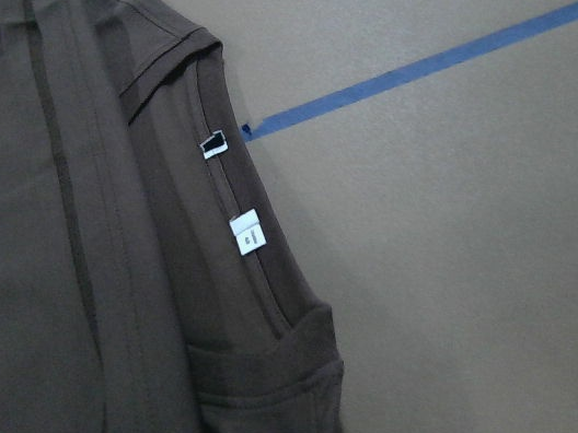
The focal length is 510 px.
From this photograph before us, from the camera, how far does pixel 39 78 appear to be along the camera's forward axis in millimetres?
283

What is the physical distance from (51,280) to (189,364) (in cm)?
9.4

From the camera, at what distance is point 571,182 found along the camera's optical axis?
0.714 ft

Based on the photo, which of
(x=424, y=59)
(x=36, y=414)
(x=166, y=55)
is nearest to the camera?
(x=36, y=414)

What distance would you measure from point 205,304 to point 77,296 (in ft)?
0.222

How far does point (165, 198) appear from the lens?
24.6cm

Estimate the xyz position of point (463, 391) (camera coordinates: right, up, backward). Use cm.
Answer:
(6.6, -6.6, -19.2)

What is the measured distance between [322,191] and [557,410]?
0.412ft

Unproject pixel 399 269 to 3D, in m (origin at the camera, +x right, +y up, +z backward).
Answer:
(0.046, -0.022, -0.215)

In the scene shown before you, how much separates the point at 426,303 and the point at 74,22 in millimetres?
240

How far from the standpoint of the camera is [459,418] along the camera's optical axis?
189mm

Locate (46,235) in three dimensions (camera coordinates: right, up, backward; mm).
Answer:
(-125, -10, -260)

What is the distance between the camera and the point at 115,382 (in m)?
0.203

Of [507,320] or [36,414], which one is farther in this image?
[36,414]

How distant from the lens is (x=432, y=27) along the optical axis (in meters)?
0.264

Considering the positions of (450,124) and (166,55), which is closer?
(450,124)

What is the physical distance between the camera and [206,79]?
0.271m

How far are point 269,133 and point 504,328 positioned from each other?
0.454 ft

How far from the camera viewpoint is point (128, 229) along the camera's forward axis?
23.1 cm

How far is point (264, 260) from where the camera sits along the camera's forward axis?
0.224m

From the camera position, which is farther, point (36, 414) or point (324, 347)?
point (36, 414)

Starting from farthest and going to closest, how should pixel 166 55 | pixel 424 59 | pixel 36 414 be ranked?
pixel 166 55 > pixel 424 59 > pixel 36 414

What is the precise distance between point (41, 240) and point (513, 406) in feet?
0.757
